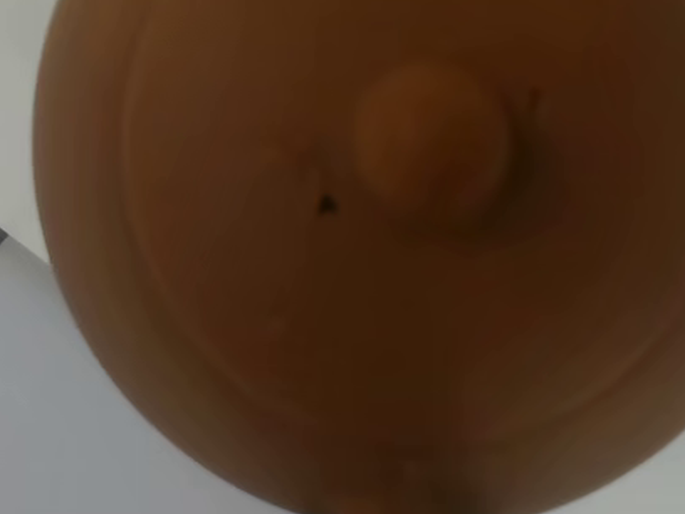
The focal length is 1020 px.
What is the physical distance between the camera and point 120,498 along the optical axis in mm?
373

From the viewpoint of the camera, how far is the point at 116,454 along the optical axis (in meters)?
0.371

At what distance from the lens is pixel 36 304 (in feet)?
1.178

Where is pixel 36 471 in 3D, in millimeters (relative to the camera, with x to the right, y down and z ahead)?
(-110, 77, 368)

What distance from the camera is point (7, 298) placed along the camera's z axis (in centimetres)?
35.8

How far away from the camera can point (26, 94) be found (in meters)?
0.294

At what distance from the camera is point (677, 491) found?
32.1cm

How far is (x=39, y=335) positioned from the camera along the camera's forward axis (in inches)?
14.22

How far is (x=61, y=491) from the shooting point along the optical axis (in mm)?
371

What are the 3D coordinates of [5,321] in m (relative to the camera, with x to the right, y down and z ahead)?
(-0.117, 0.023, 0.359)

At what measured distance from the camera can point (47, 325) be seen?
0.361 metres
